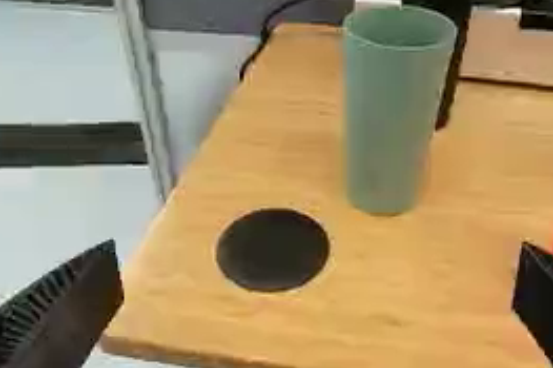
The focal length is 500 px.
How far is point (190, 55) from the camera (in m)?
0.960
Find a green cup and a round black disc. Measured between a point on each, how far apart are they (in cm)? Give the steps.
Green cup: at (392, 114), depth ≈ 39.0 cm
Round black disc: at (270, 251), depth ≈ 41.4 cm
Gap across the image ≈ 14.8 cm
Depth gap = 41.4 − 39.0 = 2.4 cm
Distance = √(gap across the image² + depth gap²) = √(14.8² + 2.4²) = 15.0 cm
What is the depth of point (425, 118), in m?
0.400
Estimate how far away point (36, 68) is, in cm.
219.3
